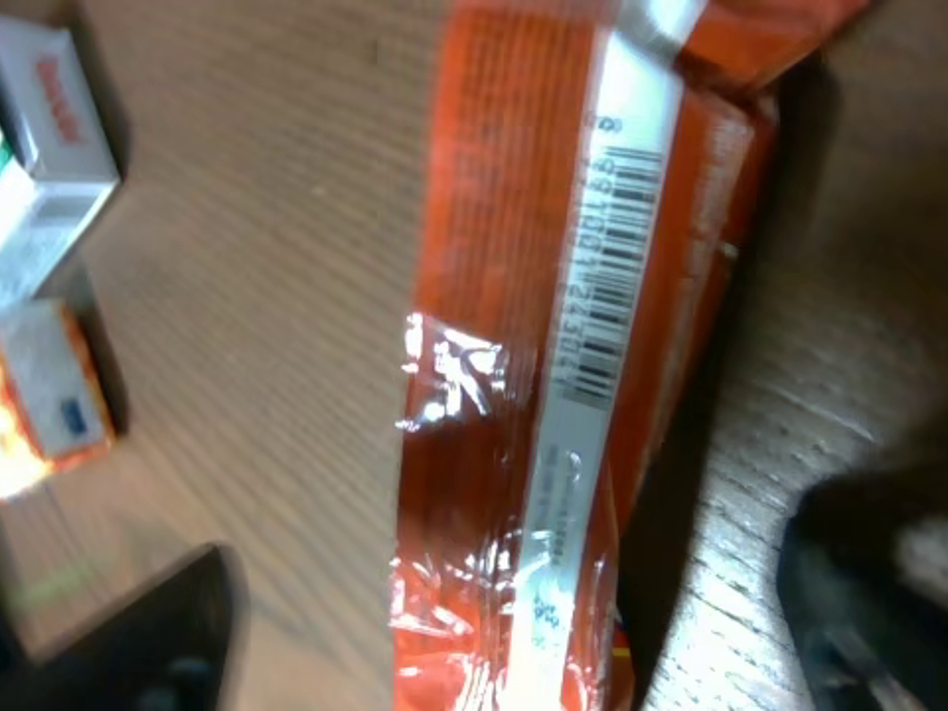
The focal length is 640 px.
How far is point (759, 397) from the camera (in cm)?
9.0
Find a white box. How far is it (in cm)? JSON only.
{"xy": [18, 178], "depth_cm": 16.7}
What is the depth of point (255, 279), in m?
0.153
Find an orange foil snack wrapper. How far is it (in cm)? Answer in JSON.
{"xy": [14, 386], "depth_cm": 19.6}
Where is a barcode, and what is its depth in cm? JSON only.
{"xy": [625, 170], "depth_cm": 7.9}
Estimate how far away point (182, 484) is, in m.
0.194
